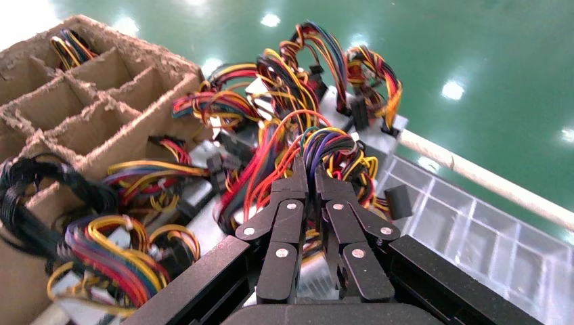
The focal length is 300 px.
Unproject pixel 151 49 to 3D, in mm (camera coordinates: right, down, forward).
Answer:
(-209, -177, 446)

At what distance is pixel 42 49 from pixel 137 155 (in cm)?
29.6

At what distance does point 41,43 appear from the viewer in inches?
18.19

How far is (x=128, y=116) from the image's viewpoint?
383 mm

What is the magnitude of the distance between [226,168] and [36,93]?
319 millimetres

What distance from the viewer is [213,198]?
1.067 feet

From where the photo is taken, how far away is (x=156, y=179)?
315 mm

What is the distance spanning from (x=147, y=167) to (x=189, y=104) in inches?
3.54

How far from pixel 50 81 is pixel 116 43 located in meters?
0.114

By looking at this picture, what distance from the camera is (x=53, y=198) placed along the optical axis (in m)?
0.279

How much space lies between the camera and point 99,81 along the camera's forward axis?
47.8 cm

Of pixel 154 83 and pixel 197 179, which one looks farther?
pixel 154 83

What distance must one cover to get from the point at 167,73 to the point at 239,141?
0.203 m

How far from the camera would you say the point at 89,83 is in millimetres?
427

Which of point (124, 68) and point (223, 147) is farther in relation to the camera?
point (124, 68)

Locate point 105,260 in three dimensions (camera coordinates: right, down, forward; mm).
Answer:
(-128, 66, 205)

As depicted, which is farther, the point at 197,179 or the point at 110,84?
the point at 110,84

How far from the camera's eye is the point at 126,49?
18.69 inches

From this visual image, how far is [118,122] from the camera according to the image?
417 mm

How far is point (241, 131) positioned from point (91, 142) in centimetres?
21.6

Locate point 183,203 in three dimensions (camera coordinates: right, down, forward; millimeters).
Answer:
(-115, 41, 322)
